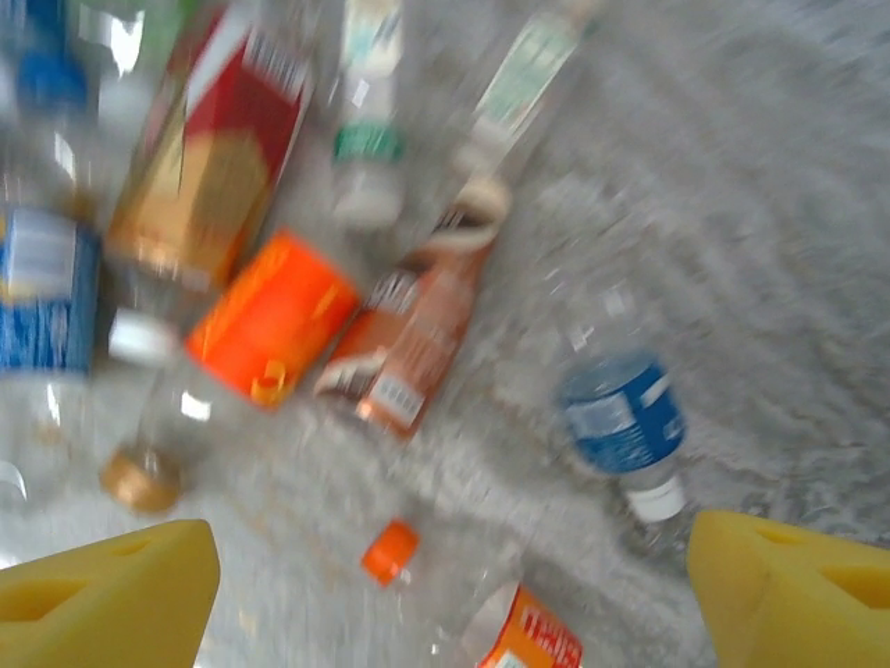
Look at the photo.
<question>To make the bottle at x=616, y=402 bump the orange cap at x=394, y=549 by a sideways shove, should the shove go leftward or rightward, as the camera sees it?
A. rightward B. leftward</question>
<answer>B</answer>
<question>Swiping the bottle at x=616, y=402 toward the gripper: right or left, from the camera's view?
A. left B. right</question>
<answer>A</answer>
